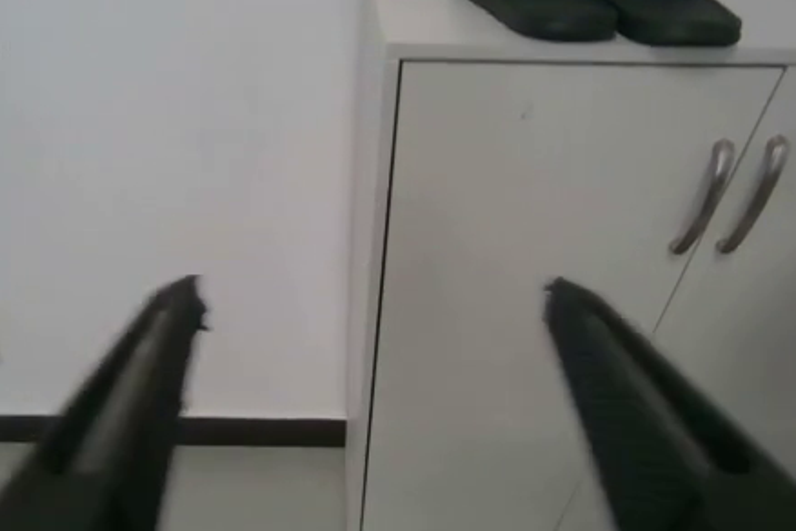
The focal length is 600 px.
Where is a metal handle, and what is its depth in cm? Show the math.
Location: (720, 168)
Edge pixels: (681, 254), (730, 142)
Apparent size = sqrt((730 - 681)^2 + (254 - 142)^2) = 122 px
Physical size ≈ 8.6 cm
Distance = focal length * physical size / apparent size = 600 * 8.6 / 122 = 42.3 cm
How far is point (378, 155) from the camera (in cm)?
39.3
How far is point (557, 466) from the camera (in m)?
0.644
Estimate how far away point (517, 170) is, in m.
0.406
